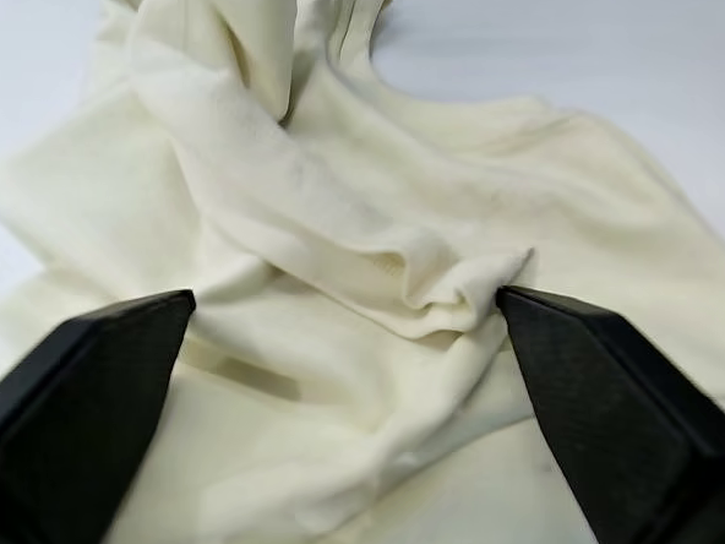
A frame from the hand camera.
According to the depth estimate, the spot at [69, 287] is 11.9 cm from the camera.
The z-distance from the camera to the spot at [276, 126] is 12.8 cm.
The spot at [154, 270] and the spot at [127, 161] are 4.6 cm apart.
